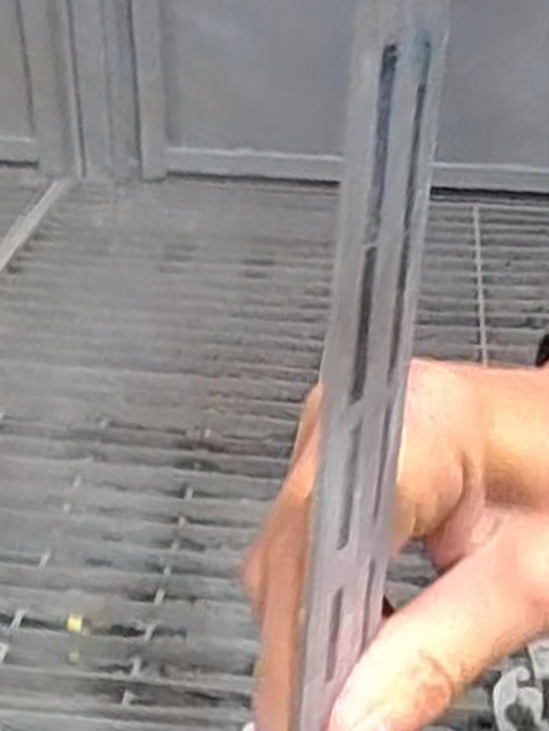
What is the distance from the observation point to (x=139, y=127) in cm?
180.6

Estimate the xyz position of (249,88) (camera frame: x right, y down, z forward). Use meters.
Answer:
(-0.042, -0.465, 1.760)

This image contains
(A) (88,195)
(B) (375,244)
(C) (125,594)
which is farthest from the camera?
(A) (88,195)

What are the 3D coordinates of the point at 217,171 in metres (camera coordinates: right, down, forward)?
(-0.098, -0.335, 1.825)

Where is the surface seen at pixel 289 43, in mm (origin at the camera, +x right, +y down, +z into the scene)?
(23, -530, 1711)

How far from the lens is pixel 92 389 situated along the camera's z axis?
54.92 inches

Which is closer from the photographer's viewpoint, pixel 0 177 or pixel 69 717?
pixel 69 717

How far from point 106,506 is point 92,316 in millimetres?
369

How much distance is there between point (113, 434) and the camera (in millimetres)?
1341

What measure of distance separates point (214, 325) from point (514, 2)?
0.679 metres

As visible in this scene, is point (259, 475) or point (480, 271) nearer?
point (259, 475)

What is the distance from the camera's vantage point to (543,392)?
260mm

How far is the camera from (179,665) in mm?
1058

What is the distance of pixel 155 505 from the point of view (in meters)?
1.228

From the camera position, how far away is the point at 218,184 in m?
1.808

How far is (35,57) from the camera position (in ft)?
5.799

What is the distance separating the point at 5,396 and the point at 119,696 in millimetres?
476

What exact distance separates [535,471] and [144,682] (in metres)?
0.874

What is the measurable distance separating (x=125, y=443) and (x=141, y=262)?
0.398m

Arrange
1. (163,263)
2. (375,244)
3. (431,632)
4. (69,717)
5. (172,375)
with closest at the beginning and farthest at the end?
(375,244) → (431,632) → (69,717) → (172,375) → (163,263)

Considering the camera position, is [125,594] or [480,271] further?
[480,271]

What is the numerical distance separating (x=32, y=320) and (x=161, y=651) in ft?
1.962

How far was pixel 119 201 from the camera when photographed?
1821 mm
